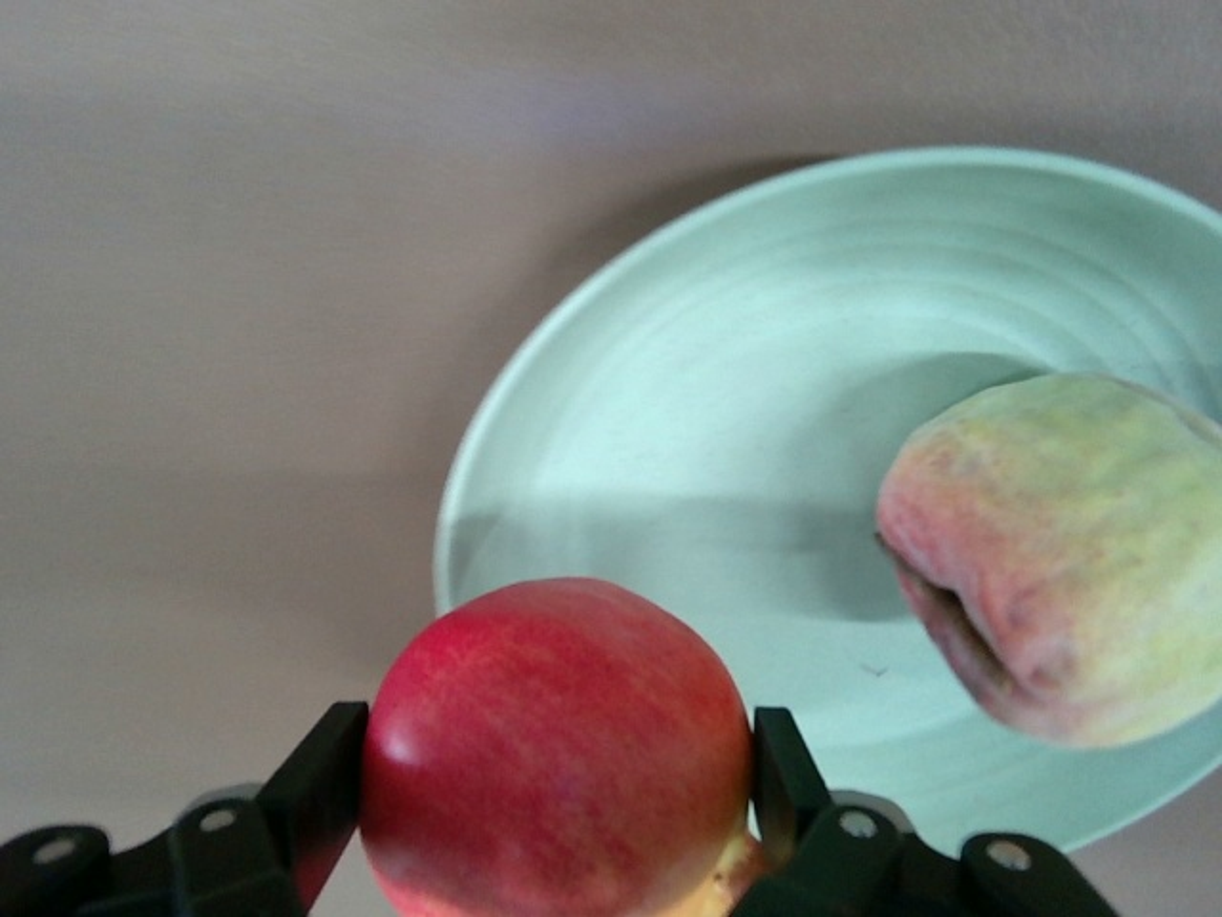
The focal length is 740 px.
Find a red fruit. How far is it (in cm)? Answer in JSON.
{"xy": [558, 744], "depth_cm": 12.1}
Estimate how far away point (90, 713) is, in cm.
25.1
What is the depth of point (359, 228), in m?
0.176
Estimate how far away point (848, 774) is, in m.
0.240
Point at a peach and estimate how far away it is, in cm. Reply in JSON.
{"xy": [1062, 554], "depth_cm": 14.1}
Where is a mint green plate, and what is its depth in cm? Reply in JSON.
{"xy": [632, 478], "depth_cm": 19.8}
